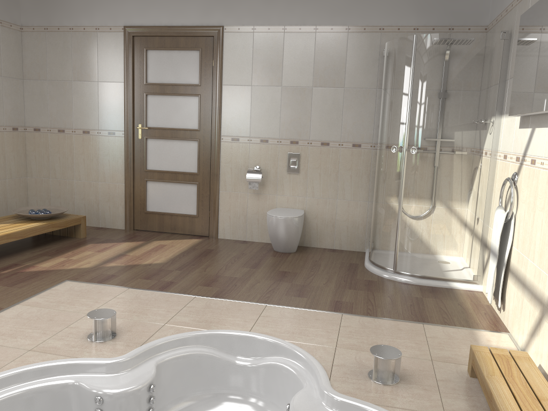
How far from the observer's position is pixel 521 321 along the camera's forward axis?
8.80 feet

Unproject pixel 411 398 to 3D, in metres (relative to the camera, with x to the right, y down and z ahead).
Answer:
(0.61, 0.86, 2.11)

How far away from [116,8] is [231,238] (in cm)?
263

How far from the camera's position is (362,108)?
449cm

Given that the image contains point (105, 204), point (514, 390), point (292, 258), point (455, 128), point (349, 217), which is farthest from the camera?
point (105, 204)

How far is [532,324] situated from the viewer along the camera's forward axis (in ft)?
8.24

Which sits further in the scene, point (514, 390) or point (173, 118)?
point (173, 118)

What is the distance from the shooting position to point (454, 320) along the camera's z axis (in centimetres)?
304

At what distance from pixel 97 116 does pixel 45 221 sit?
1.31 m

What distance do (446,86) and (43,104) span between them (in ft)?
13.6

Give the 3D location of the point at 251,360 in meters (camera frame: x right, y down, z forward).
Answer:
(-0.12, 0.86, 2.64)

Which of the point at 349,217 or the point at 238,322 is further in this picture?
the point at 349,217

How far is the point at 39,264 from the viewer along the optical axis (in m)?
3.83

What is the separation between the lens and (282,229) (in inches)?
170

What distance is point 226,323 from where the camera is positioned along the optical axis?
2.83 m

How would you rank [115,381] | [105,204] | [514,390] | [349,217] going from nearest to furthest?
[514,390]
[115,381]
[349,217]
[105,204]

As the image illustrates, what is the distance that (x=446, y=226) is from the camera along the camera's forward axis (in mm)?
3644

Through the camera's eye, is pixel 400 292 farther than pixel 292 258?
No

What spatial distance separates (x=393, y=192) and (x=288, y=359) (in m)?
1.80

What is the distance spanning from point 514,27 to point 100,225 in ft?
14.3

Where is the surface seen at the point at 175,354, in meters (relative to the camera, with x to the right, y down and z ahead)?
(-0.52, 0.79, 2.53)

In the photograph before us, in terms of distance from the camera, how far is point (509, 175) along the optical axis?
10.3 feet

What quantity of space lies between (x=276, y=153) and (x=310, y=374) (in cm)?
273
